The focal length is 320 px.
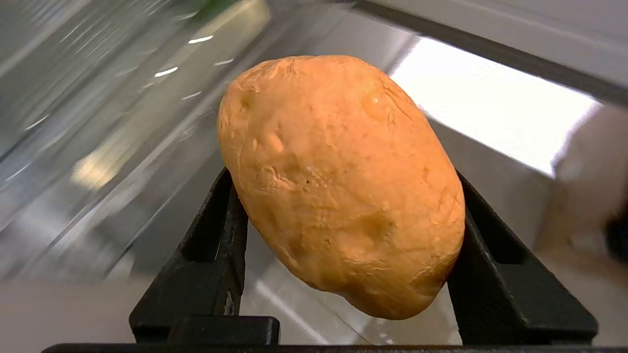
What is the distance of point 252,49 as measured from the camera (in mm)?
563

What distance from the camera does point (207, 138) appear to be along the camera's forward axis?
0.57m

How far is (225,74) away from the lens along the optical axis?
0.53 m

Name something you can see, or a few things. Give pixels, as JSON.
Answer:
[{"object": "potato", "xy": [339, 182]}]
